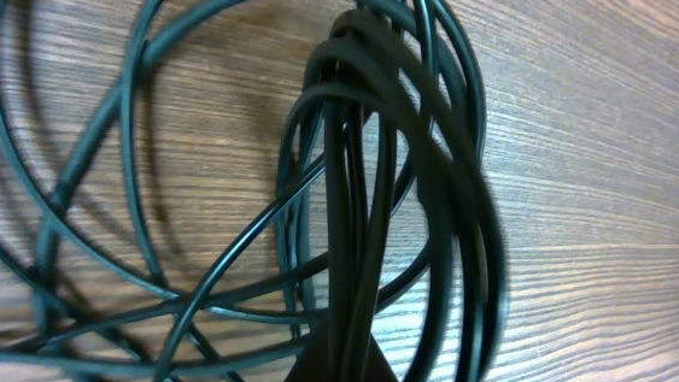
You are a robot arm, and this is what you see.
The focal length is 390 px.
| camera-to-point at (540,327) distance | 230 mm |
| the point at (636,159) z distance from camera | 227 mm |
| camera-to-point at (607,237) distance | 236 mm |
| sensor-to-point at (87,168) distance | 106 mm |
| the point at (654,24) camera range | 200 mm |
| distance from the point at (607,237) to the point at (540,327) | 70 mm |
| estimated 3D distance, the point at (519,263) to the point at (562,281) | 48 mm |
